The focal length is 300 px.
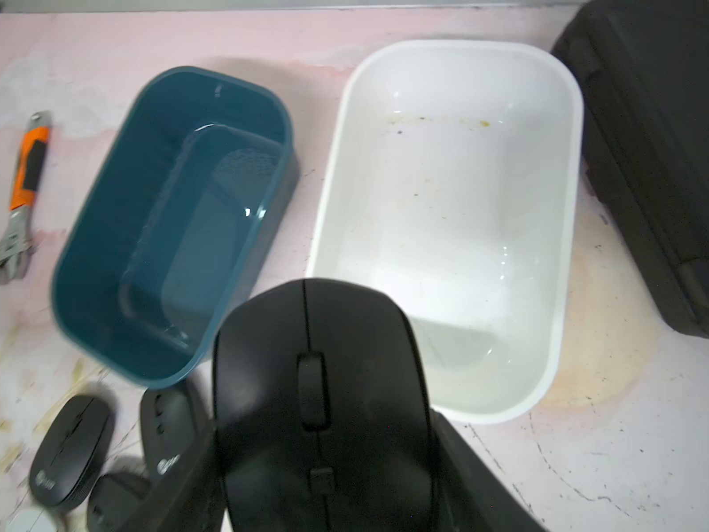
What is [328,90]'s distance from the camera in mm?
307

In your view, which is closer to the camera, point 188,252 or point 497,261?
point 497,261

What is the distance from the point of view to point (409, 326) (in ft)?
0.281

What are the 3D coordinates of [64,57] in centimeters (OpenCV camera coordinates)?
(-38.8, -25.9, 35.2)

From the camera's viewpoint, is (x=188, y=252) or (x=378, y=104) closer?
(x=378, y=104)

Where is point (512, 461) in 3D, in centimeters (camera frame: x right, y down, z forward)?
(11.9, 13.9, 24.5)

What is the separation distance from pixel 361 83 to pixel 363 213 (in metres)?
0.099

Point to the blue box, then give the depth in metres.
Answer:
[100,221], 0.251 metres

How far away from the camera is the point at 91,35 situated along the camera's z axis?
35.3 cm

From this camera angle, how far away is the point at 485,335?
0.833 ft

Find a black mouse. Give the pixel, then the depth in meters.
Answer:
(317, 345), 0.075 meters

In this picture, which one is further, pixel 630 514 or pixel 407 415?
pixel 630 514

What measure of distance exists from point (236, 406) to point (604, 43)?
0.998 ft

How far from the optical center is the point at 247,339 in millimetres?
75

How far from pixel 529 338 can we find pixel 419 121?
195mm

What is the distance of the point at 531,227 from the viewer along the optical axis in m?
0.240

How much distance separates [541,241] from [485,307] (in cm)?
6.3

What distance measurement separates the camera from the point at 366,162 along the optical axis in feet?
0.935

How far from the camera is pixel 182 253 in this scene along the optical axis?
291 mm
